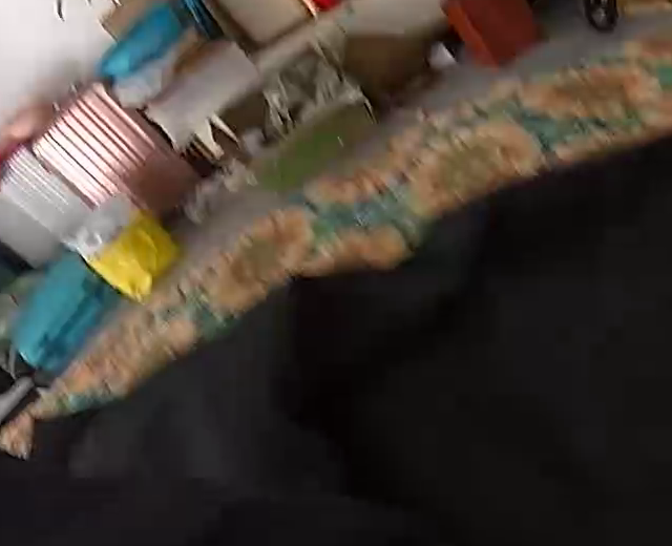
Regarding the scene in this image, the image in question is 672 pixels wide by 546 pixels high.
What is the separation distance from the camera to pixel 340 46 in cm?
210.7

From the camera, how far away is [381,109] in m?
2.12

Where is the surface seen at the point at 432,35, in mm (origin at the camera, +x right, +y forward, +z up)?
(304, 2133, 841)

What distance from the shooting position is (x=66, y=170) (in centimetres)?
246.0

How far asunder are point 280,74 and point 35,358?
1.44m

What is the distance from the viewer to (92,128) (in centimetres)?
233.7

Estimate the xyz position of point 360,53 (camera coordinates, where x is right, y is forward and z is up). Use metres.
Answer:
(0.068, 2.104, 0.751)

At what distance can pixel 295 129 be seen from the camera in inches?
82.17

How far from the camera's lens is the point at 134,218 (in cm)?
230.1

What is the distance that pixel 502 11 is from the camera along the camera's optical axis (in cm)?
192.3

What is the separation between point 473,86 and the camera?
6.494 feet

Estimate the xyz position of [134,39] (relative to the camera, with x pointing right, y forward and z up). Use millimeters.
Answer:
(-684, 2083, 844)

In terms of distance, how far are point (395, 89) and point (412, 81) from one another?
70mm

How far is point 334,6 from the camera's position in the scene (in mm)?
2097

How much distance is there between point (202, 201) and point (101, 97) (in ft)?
1.88
